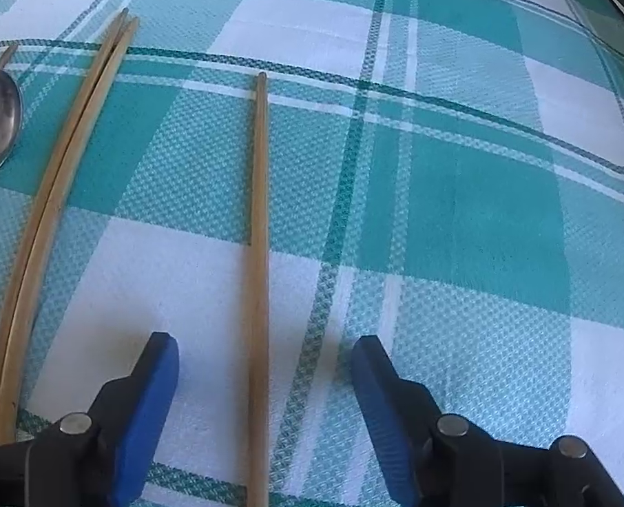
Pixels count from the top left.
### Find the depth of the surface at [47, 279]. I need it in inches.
The camera is separated from the surface at [47, 279] by 4.9 in.

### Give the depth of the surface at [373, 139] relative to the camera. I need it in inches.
The distance between the lens and the surface at [373, 139] is 6.7 in.

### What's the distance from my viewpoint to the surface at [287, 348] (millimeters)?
The surface at [287, 348] is at a depth of 127 mm.

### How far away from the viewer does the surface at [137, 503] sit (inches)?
The camera is separated from the surface at [137, 503] by 3.9 in.

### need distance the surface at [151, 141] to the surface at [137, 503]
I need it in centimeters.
The straight-line distance between the surface at [151, 141] and the surface at [137, 503] is 13.3 cm.

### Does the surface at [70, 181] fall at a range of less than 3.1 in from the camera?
Nope.

